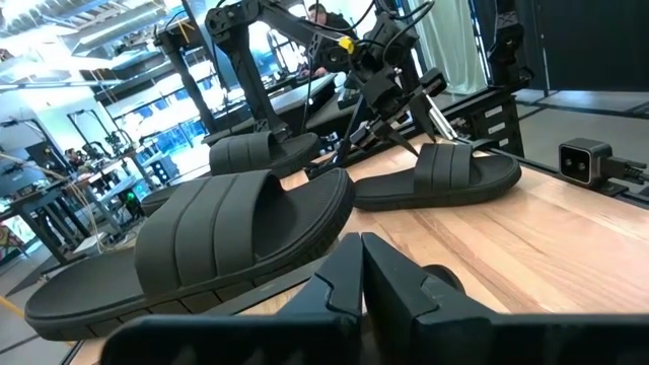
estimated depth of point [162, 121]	480 centimeters
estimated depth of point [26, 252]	449 centimeters
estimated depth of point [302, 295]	6 centimeters
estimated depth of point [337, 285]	7 centimeters
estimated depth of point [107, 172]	449 centimeters
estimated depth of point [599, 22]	236 centimeters
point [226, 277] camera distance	19 centimeters
